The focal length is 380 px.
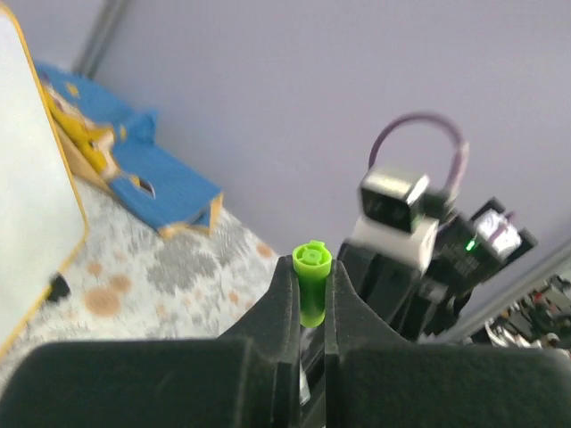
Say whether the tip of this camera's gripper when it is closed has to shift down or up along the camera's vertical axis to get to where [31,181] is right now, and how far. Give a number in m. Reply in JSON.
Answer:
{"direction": "up", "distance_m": 0.055}

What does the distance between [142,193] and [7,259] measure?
1.001 ft

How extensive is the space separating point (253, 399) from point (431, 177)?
0.784m

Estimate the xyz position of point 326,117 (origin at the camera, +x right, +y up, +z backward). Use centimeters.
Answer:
(8.5, 19.9, -78.7)

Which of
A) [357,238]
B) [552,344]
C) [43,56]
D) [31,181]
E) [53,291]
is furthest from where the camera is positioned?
[552,344]

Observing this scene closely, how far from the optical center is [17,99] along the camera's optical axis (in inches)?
16.15

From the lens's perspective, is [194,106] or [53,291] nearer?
[53,291]

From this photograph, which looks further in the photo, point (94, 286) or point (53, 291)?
point (94, 286)

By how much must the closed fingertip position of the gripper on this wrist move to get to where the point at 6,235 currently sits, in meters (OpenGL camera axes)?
(-0.279, -0.001, -0.244)

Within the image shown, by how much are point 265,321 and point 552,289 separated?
3.570 ft

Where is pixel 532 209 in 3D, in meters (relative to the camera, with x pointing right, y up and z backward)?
(0.492, 0.008, -0.716)

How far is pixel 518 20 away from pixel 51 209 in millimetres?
767

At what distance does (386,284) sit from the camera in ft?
0.797

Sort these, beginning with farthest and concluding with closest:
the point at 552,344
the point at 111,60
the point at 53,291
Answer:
the point at 552,344
the point at 111,60
the point at 53,291

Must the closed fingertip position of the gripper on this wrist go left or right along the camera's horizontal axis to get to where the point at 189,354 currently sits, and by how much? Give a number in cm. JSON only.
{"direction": "left", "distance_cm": 2.1}

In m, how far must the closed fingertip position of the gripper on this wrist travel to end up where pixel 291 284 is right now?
0.039

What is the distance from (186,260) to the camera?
0.662 metres

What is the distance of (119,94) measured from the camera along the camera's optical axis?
2.988 feet

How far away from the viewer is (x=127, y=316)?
1.714 ft

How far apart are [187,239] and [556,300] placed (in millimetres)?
915

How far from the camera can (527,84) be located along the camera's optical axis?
652mm

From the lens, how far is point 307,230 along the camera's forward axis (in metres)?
0.878

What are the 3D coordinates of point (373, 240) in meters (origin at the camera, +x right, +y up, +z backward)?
(0.063, -0.019, -0.270)

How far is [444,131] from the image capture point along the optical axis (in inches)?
28.37

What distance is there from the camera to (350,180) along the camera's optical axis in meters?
0.813

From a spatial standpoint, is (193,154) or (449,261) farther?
(193,154)

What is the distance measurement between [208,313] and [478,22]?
26.63 inches
